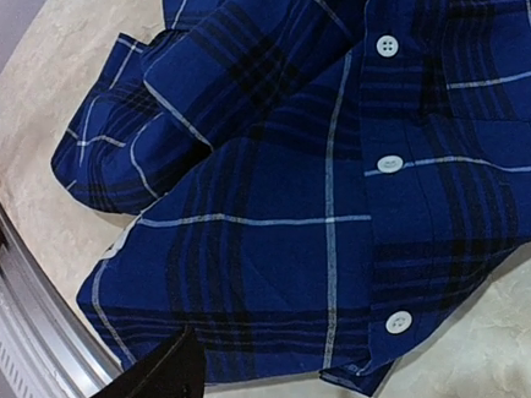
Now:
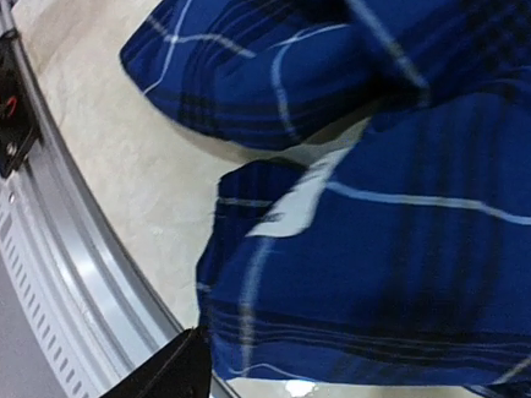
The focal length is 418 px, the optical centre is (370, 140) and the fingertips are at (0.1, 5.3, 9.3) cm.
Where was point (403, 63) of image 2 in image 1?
[192, 130]
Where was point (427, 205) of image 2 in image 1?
[192, 222]
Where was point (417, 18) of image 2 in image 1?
[197, 95]
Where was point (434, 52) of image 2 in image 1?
[214, 116]
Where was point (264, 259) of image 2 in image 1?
[102, 272]
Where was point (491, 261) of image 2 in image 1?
[234, 254]
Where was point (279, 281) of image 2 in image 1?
[109, 285]
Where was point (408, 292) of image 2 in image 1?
[182, 281]
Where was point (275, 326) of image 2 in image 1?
[122, 320]
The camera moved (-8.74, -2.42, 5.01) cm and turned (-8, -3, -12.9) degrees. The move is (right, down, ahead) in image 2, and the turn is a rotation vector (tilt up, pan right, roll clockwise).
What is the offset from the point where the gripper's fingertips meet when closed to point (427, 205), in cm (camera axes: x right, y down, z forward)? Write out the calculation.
Same point in image 1: (192, 222)
Lens distortion: too large to triangulate
Estimated depth: about 12.1 cm
Right of the camera = (x - centre x) * depth / focal length = (427 - 370) * 12.1 / 418 = 1.6 cm
Down from the camera = (y - centre y) * depth / focal length = (205 - 140) * 12.1 / 418 = 1.9 cm
Offset = (right, down, depth) - fingertips = (1.6, 1.9, 12.1) - (0.1, 5.3, 9.3) = (1.5, -3.4, 2.8) cm
If I closed now, would that point be between the fingertips? no
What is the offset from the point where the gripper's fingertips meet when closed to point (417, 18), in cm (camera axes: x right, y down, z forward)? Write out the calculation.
Same point in image 1: (197, 95)
Lens distortion: too large to triangulate
Estimated depth: about 15.6 cm
Right of the camera: about 1.8 cm
Down from the camera: about -4.7 cm
Offset = (right, down, depth) - fingertips = (1.8, -4.7, 15.6) - (0.1, 5.3, 9.3) = (1.7, -10.0, 6.3) cm
If I closed now, would that point be between the fingertips? no
